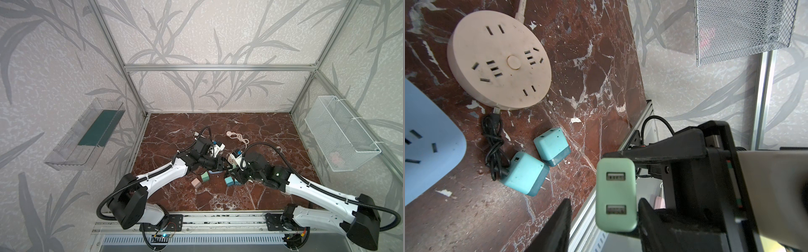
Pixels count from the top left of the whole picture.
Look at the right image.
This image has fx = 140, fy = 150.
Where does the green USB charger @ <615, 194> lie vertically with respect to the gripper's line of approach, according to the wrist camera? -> up by 1.3 centimeters
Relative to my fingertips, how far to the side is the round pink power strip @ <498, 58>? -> left by 11.6 centimeters
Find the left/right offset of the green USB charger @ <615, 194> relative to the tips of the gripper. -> right by 0.7 centimeters
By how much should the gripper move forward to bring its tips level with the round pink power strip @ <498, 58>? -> 11.1 centimeters
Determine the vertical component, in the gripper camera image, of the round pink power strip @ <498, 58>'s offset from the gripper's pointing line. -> up by 7.9 centimeters
